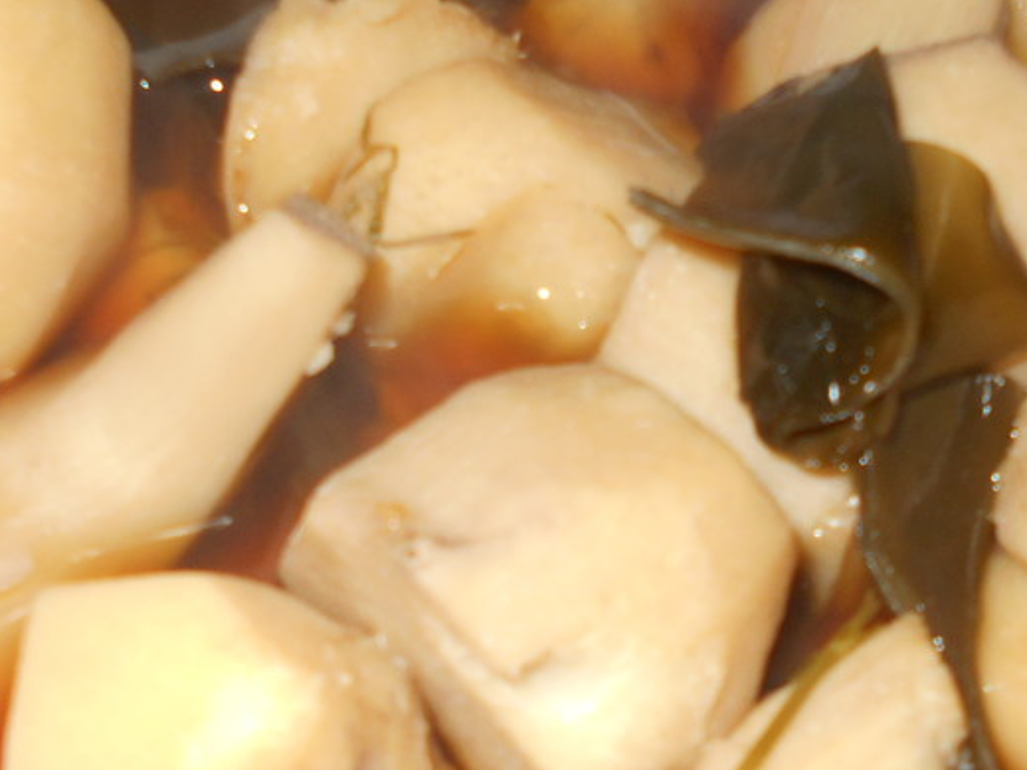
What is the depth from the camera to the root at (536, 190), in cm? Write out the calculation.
Edges: (335, 192), (687, 192)
Actual size across the view: about 4.4 cm
Apparent size = 687 - 335 = 352 px
Focal length: about 1780 px
Distance = focal length * actual size / apparent size = 1780 * 4.4 / 352 = 22.3 cm
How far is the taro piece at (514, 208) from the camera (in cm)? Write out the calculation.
Edges: (341, 186), (691, 186)
Actual size across the view: about 4.4 cm
Apparent size = 691 - 341 = 350 px
Distance = focal length * actual size / apparent size = 1780 * 4.4 / 350 = 22.4 cm
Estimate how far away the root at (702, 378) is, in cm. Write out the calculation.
Edges: (629, 286), (856, 541)
Actual size across the view: about 4.0 cm
Apparent size = sqrt((856 - 629)^2 + (541 - 286)^2) = 341 px
Distance = focal length * actual size / apparent size = 1780 * 4.0 / 341 = 20.9 cm
